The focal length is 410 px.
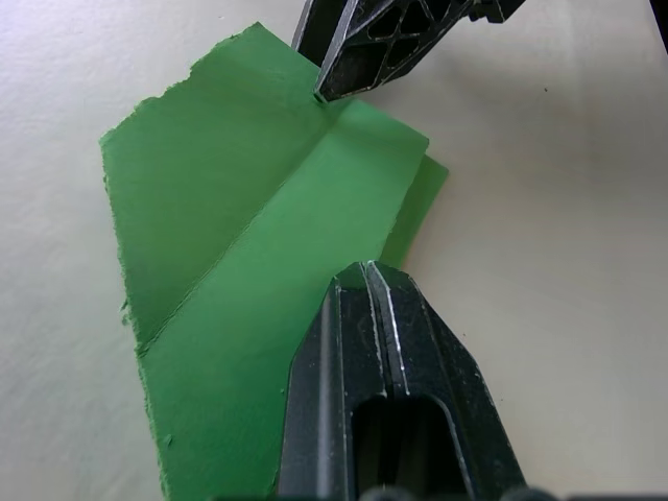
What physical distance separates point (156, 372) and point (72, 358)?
0.029m

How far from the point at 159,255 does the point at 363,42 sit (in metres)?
0.086

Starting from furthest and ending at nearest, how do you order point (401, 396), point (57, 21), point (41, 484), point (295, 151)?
point (57, 21)
point (295, 151)
point (41, 484)
point (401, 396)

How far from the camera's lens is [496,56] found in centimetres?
19.4

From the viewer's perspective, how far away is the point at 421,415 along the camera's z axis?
5.8 cm

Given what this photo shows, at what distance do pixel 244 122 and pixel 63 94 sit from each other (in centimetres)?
7.5

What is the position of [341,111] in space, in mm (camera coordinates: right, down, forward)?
(2, -46, 135)

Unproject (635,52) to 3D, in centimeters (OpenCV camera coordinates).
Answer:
(16.0, -10.5, 21.6)

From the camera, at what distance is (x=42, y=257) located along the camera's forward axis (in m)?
0.105

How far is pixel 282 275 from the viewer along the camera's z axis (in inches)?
3.85

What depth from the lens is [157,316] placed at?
8.5 cm

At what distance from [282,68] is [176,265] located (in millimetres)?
73

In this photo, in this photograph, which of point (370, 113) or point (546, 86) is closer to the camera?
point (370, 113)

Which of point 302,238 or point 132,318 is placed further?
point 302,238

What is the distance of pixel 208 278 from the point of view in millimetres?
92

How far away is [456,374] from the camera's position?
6.2 cm

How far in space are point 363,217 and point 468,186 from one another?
51 millimetres

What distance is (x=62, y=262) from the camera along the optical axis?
104 mm

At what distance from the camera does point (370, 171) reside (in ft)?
0.416

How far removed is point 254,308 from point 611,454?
101 mm

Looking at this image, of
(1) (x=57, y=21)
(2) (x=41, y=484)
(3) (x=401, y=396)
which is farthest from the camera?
(1) (x=57, y=21)

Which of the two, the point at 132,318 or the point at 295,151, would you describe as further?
the point at 295,151

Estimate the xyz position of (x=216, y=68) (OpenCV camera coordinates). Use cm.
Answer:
(-3.4, -5.2, 11.8)
